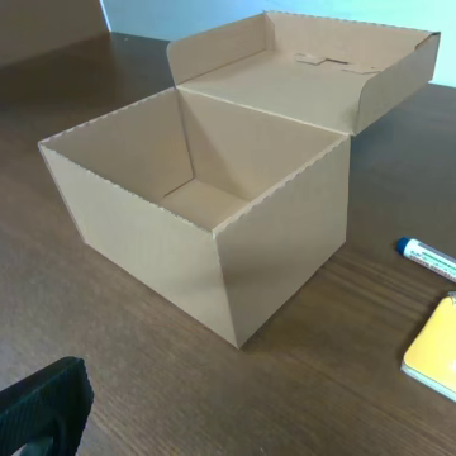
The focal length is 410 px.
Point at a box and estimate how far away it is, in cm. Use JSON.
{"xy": [199, 176], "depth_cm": 43.7}
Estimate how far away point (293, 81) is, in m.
0.375
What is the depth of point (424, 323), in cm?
28.3
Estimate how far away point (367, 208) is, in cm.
38.6
